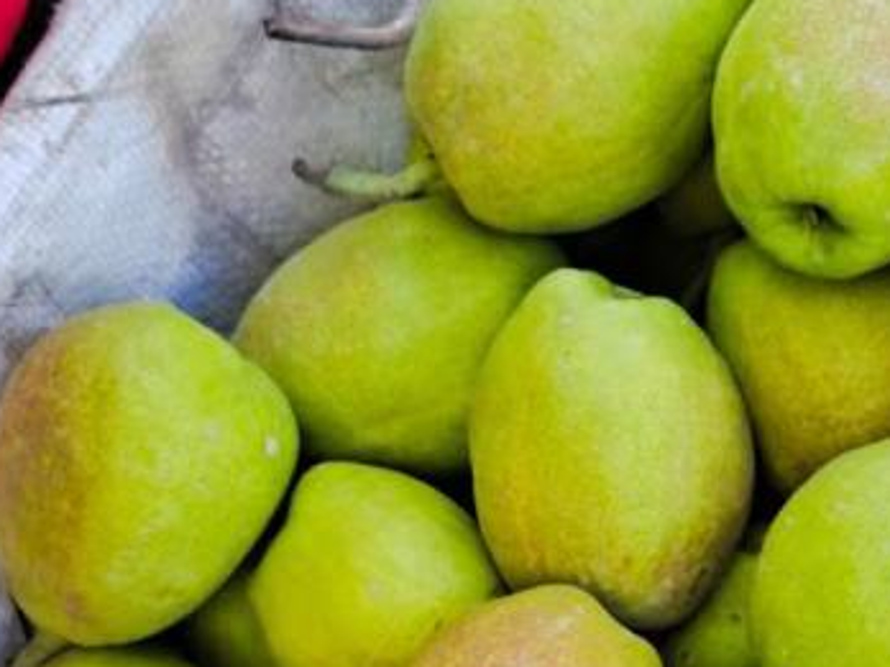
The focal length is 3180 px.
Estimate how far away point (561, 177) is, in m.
0.69
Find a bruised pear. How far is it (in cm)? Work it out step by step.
Position in the image: (609, 448)
Edge pixels: (558, 274), (661, 629)
Size in pixels = √((661 - 558)² + (629 - 274)²) = 370 px
Physical size ≈ 7.8 cm
Depth = focal length · physical size / size in pixels = 3180 · 7.8 / 370 = 67.0 cm
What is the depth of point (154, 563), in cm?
67.8
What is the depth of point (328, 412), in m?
0.71
